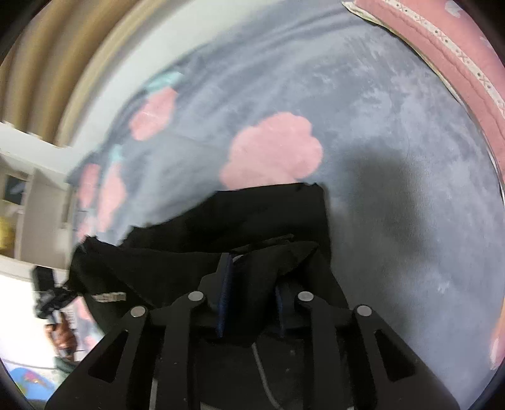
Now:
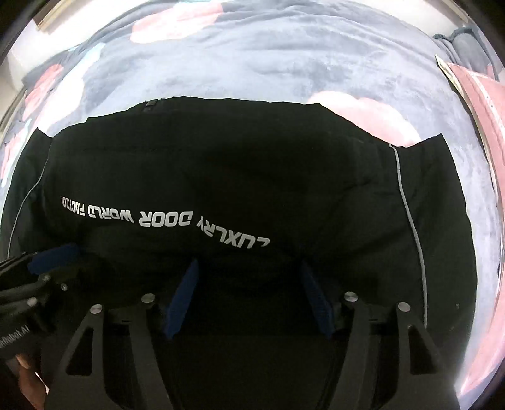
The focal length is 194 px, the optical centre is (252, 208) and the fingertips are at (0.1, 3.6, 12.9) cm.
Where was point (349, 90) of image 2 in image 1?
[251, 123]
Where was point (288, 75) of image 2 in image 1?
[216, 135]
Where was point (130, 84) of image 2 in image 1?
[148, 176]
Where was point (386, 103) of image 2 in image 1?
[279, 111]
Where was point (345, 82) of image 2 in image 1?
[249, 116]
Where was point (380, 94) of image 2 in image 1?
[274, 106]
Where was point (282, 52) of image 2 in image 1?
[211, 117]
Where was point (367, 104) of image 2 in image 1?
[262, 125]
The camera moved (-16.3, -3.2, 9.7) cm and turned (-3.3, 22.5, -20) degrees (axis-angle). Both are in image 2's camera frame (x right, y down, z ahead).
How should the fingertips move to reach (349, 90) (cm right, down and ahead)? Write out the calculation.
Match in image 1: (251, 123)
Lens distortion: too large to triangulate
Depth ≈ 15.8 cm
Right of the camera ≈ 10.3 cm
Down from the camera ≈ -12.5 cm
From the fingertips = (right, down, depth) - fingertips = (10.3, -12.5, 15.8) - (0.1, 3.6, 12.9) = (10.2, -16.1, 2.9) cm
Would closing now pinch that exact spot? no
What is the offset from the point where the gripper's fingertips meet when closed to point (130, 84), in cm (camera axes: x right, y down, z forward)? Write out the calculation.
Match in image 1: (148, 176)
Lens distortion: too large to triangulate
Depth ≈ 17.3 cm
Right of the camera ≈ -15.8 cm
Down from the camera ≈ -16.1 cm
From the fingertips = (right, down, depth) - fingertips = (-15.8, -16.1, 17.3) - (0.1, 3.6, 12.9) = (-15.9, -19.7, 4.4) cm
Would closing now pinch that exact spot? no
